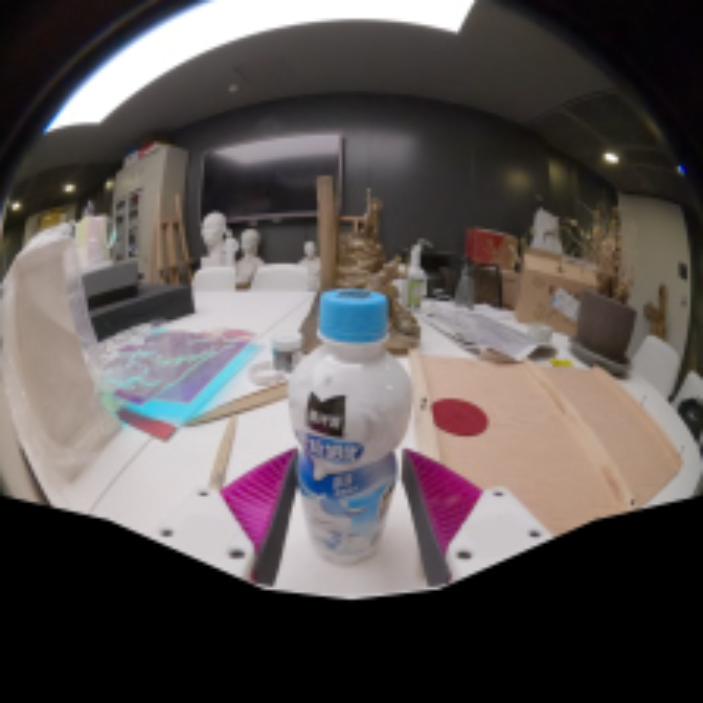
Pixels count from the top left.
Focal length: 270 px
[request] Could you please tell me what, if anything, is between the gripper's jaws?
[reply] A white plastic bottle with a blue cap is between the gripper's jaws.
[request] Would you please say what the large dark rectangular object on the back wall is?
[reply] It is a large flat screen, like a television, mounted on the wall.
[request] Check if the point at [456, 453] is closer to camera than the red disc at [459, 415].
[reply] yes
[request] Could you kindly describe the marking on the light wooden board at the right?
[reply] The board has a solid dark red circle on it.
